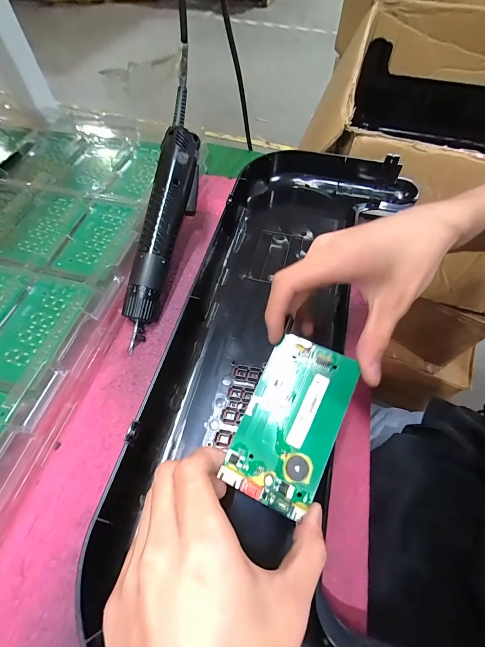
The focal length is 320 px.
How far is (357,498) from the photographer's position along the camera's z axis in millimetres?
236

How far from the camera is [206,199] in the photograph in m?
0.41

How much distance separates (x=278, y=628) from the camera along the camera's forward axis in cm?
13.6

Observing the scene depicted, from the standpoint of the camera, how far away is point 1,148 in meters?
0.41

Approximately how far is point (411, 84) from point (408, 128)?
102 mm

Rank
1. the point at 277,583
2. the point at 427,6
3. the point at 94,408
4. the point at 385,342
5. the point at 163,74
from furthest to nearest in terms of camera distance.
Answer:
the point at 427,6, the point at 163,74, the point at 94,408, the point at 385,342, the point at 277,583

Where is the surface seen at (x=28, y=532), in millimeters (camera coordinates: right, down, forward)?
(-152, 148, 224)

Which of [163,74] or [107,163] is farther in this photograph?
[107,163]

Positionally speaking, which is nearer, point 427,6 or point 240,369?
point 240,369

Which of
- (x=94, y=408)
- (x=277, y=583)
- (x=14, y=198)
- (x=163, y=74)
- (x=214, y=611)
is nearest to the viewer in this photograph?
(x=214, y=611)

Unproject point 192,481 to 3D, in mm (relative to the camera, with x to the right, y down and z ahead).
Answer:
(-26, 82, 164)

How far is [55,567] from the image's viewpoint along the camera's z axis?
21.3 cm

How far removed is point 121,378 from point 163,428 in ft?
0.21

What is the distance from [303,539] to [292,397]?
0.08 metres

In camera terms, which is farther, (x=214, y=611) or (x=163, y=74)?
(x=163, y=74)

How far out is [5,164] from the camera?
40.4 centimetres

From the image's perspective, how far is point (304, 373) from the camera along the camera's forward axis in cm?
22.0

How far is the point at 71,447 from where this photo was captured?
10.02 inches

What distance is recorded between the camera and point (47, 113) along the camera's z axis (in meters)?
0.48

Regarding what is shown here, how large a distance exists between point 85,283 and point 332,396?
9.90 inches

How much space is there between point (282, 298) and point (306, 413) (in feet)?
0.26

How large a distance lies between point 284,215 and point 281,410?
0.885ft

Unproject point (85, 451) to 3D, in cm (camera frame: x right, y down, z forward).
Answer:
(-12.6, 10.3, 25.3)
